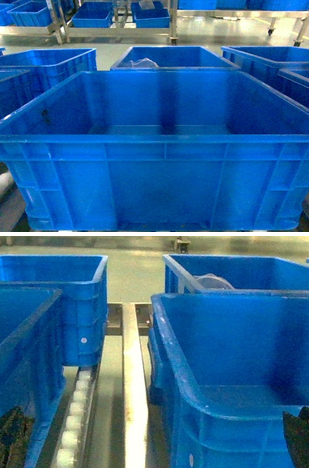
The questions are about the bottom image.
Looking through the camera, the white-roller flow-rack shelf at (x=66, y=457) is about 396 mm away.
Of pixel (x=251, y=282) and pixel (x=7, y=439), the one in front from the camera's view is pixel (x=7, y=439).
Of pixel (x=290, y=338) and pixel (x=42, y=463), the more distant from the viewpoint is pixel (x=290, y=338).
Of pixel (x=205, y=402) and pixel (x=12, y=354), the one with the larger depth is pixel (x=12, y=354).
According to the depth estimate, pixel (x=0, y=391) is 267 mm from the camera.
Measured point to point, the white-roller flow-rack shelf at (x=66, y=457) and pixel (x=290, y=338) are 394 mm apart.
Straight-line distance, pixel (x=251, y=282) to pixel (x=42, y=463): 793 mm.
